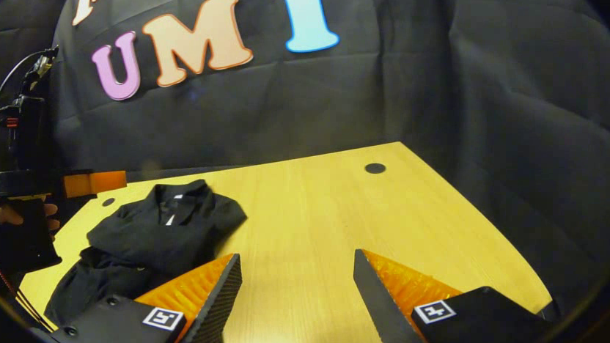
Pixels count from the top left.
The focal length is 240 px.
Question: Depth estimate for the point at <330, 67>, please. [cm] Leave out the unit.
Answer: 67.6

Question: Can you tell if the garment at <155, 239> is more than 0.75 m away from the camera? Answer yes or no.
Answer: no

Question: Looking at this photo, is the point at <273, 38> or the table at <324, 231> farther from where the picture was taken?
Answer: point at <273, 38>

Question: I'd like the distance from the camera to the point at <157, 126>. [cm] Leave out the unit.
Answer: 80.2

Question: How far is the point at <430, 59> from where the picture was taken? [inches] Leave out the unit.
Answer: 25.1

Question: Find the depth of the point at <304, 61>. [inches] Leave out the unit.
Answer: 26.6

